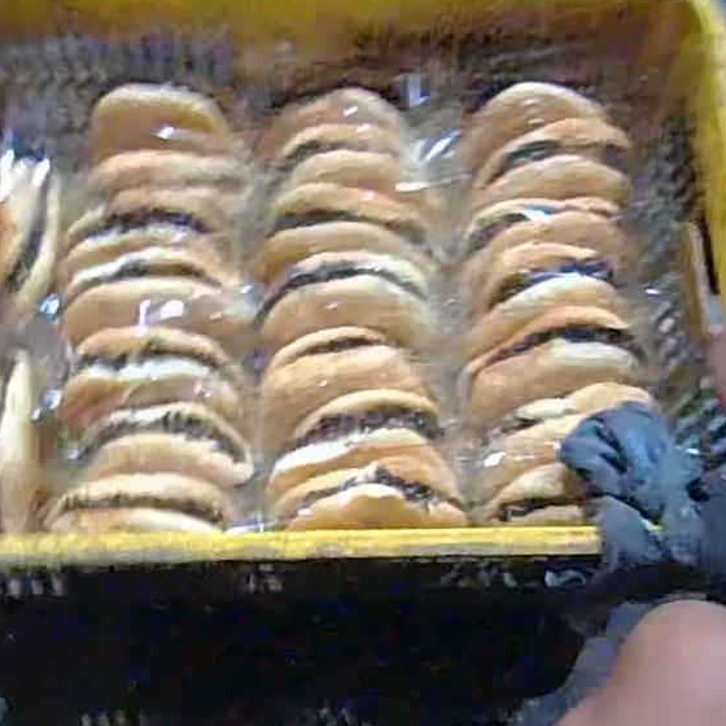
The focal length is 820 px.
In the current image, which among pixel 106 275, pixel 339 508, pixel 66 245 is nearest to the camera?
pixel 339 508

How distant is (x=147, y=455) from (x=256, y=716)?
0.975ft

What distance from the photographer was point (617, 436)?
54.8cm

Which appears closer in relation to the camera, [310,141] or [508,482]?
[508,482]

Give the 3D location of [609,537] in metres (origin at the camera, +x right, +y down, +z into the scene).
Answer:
(0.145, 0.105, 0.481)

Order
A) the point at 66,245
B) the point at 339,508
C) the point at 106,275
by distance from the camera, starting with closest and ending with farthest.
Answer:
the point at 339,508
the point at 106,275
the point at 66,245

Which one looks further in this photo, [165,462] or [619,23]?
[619,23]

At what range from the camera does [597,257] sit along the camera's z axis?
0.66 m

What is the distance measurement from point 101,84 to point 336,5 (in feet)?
0.64

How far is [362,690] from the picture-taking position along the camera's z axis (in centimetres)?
71.2

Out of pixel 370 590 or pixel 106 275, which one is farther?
pixel 370 590

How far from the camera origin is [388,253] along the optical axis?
2.112 feet

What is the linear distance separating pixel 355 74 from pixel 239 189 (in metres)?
0.13

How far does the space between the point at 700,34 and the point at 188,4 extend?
0.39 m

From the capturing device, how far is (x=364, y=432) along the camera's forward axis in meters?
0.59

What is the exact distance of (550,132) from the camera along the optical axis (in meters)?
0.68

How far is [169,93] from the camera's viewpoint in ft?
2.25

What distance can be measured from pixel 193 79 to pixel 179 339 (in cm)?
23.3

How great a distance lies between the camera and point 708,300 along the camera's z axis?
63.1 centimetres

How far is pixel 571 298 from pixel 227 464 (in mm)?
285

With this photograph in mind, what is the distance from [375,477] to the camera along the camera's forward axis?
55.5 cm

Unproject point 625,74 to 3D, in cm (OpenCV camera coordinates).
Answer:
(20.7, -22.1, 71.9)

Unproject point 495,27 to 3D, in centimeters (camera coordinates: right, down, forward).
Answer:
(10.3, -25.5, 71.6)
